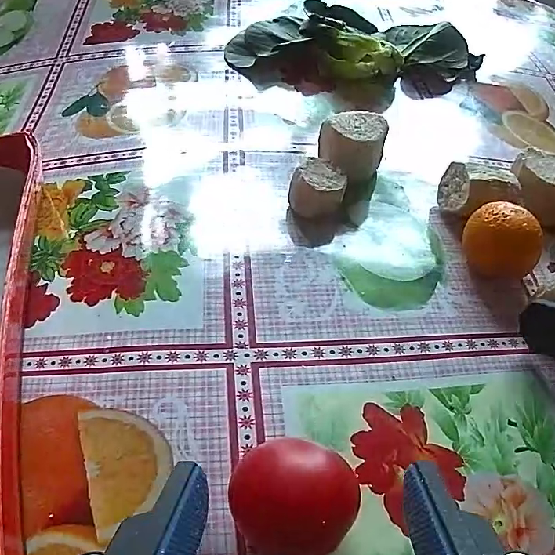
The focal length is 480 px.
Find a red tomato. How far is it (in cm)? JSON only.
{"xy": [295, 496], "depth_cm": 10.7}
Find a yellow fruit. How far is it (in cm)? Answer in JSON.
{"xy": [504, 241], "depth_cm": 17.3}
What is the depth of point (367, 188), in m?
0.217
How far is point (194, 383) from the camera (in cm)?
15.0
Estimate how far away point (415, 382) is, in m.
0.159
